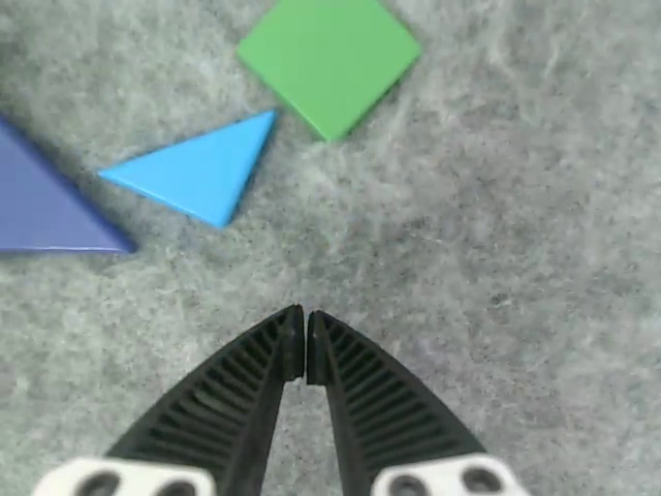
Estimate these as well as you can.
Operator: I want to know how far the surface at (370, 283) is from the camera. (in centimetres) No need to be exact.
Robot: 13 centimetres
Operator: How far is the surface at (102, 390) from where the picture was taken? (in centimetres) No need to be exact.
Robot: 13 centimetres
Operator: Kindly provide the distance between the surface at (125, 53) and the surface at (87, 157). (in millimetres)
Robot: 30 millimetres
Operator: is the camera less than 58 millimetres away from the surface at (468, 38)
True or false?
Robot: false
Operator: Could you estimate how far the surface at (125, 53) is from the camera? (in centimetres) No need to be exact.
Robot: 12 centimetres
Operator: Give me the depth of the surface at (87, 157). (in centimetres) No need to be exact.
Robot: 13 centimetres
